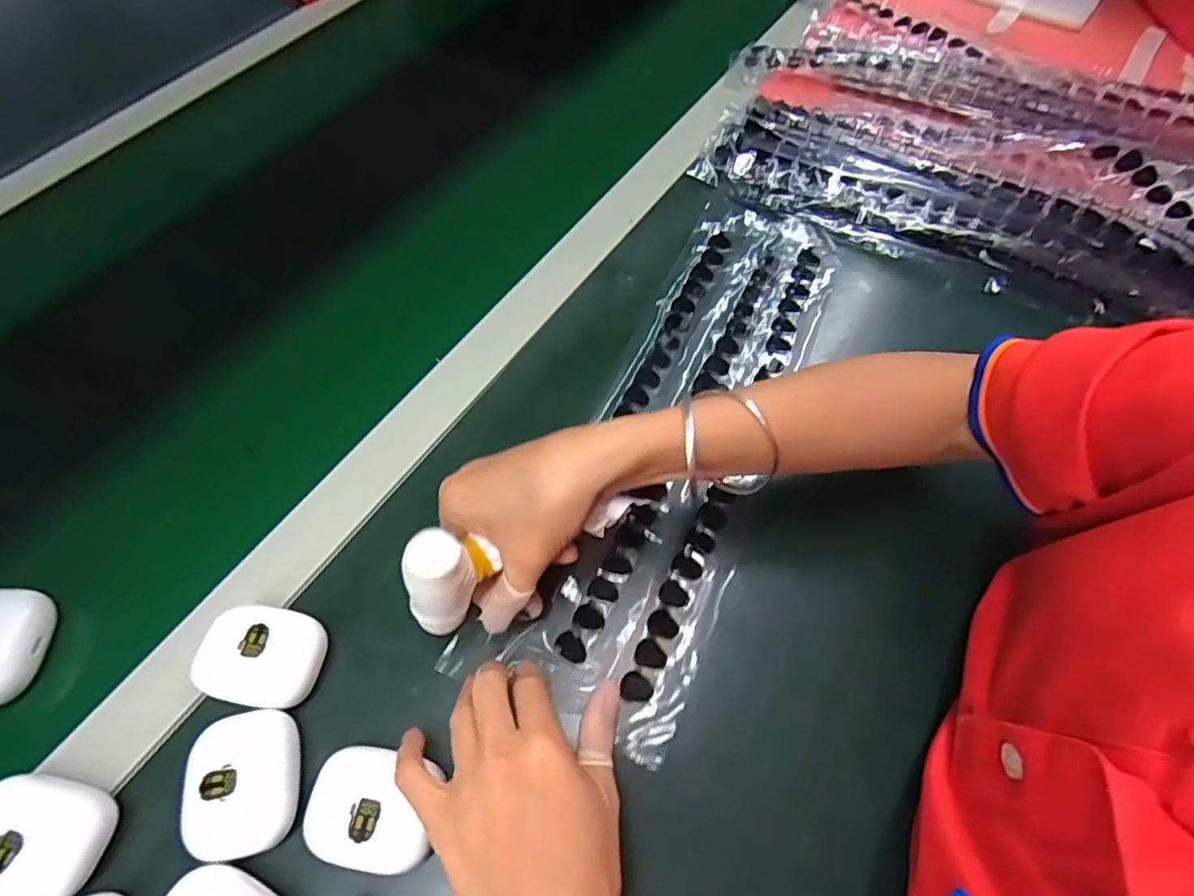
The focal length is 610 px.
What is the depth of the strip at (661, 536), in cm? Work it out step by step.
Endpoints: (814, 228), (569, 737)
Actual span ≈ 37.5 cm
Apparent span = √((814 − 569)² + (737 − 228)²) = 565 px
Distance from the camera = focal length × actual span / apparent span = 610 × 37.5 / 565 = 40.5 cm
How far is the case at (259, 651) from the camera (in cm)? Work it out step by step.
Endpoints: (193, 658), (325, 658)
Actual span ≈ 6.8 cm
Apparent span = 325 − 193 = 132 px
Distance from the camera = focal length × actual span / apparent span = 610 × 6.8 / 132 = 31.4 cm
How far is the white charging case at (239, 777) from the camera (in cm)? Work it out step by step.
Endpoints: (242, 712), (241, 859)
Actual span ≈ 6.9 cm
Apparent span = √((242 − 241)² + (859 − 712)²) = 147 px
Distance from the camera = focal length × actual span / apparent span = 610 × 6.9 / 147 = 28.6 cm
